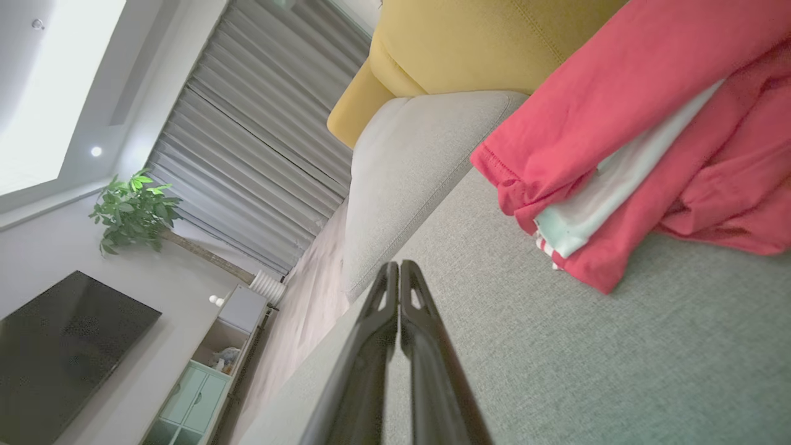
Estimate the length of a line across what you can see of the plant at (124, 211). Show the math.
Physical span ~ 82.9 cm
Edges: (89, 214), (177, 208)
Span in pixels = sqrt((177 - 89)**2 + (214 - 208)**2) = 88 px
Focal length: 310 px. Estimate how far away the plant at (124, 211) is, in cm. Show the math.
Distance from the camera = focal length * physical span / span in pixels = 310 * 82.9 / 88 = 292.0 cm
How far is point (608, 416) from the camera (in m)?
0.131
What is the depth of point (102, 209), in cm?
282.6
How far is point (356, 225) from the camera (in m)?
0.806
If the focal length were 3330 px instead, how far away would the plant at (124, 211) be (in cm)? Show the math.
Distance from the camera = focal length * physical span / span in pixels = 3330 * 82.9 / 88 = 3137.0 cm
